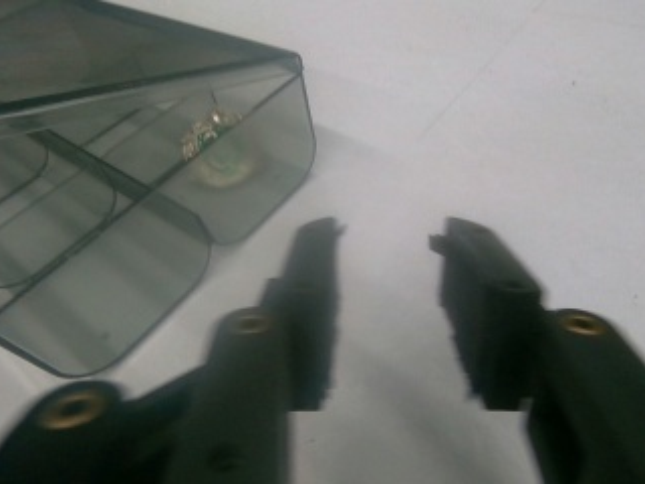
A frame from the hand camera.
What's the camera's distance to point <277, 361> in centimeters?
6.5 centimetres
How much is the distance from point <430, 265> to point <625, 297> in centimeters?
6.2 centimetres
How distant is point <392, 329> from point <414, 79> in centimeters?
14.1 centimetres
